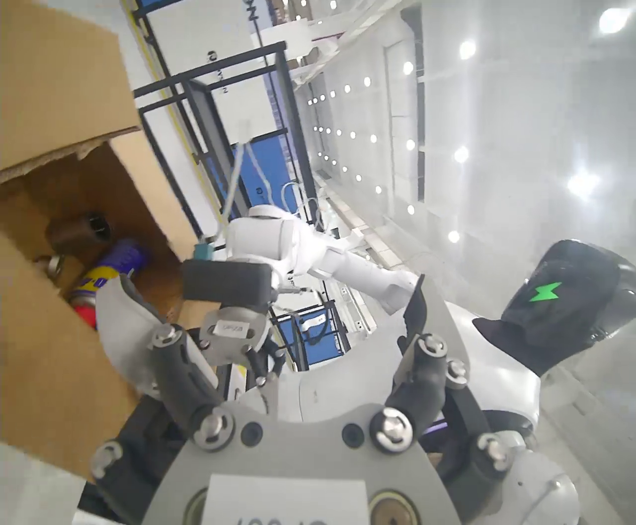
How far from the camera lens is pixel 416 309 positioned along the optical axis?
0.107 metres

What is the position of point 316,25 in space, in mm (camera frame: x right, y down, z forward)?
(224, -4338, 4017)

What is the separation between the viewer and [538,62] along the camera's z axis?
115.46 inches

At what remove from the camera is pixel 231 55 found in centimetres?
232.5

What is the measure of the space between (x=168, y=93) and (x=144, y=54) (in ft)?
1.270

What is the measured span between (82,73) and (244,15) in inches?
117.94

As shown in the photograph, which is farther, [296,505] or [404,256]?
[404,256]

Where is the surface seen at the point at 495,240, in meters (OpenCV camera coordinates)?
(3.737, -0.519, 4.490)

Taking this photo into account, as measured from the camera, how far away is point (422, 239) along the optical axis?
581.0cm

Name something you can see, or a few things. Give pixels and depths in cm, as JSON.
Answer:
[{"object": "dark cylinder", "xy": [78, 231], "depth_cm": 32.3}]

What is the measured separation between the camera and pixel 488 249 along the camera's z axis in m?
4.617

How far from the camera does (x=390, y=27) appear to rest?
4123 millimetres

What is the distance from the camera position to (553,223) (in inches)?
140.94

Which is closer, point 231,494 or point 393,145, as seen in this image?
point 231,494

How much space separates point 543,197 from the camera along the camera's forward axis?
3.614 m

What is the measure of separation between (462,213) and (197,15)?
17.360 ft

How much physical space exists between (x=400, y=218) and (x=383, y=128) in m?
2.157

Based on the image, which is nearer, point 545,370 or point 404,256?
point 545,370
